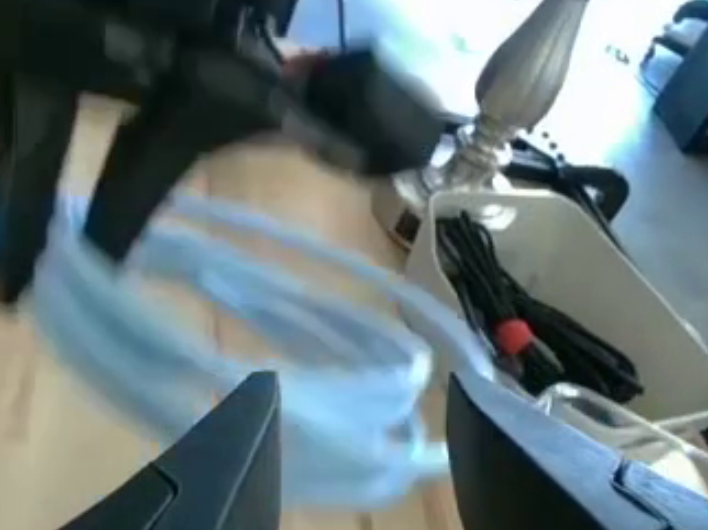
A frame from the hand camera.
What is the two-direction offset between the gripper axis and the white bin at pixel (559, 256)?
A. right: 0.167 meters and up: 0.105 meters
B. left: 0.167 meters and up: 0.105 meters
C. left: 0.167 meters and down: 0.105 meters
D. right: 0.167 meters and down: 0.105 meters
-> D.
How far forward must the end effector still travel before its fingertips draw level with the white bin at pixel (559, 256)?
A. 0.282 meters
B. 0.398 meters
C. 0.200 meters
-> B.
